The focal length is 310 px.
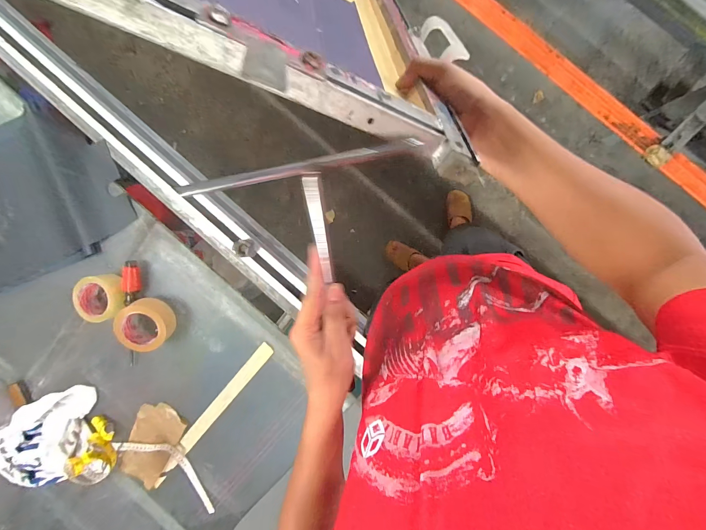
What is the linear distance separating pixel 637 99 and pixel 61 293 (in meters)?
1.866

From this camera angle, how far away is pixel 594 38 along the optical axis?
1218 millimetres

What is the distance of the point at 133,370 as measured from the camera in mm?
751

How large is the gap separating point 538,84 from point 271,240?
119.5cm

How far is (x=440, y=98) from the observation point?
0.343 metres

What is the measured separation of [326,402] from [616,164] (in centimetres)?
140.5

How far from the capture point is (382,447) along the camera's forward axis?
0.860 ft

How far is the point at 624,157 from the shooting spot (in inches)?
44.70

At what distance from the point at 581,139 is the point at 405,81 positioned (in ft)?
3.977

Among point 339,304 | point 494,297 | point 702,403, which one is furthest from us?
point 494,297

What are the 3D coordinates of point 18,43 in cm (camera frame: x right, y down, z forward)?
(-71.1, -47.1, 66.9)

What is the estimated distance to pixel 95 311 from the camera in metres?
0.704

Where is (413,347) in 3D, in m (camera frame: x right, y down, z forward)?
(0.063, 0.087, 0.330)

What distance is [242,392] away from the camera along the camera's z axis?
0.726m

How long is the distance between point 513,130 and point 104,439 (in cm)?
102.2

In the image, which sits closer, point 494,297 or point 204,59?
point 204,59

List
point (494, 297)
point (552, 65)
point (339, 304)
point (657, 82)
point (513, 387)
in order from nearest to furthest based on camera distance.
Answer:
point (513, 387)
point (339, 304)
point (494, 297)
point (552, 65)
point (657, 82)

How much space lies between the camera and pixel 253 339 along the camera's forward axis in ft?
2.331

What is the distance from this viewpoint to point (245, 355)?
2.352ft

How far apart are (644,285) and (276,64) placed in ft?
1.199

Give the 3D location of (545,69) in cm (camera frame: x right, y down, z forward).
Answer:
(51.1, -51.7, 83.6)

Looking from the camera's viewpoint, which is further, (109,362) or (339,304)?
(109,362)

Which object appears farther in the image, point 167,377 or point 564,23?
point 564,23
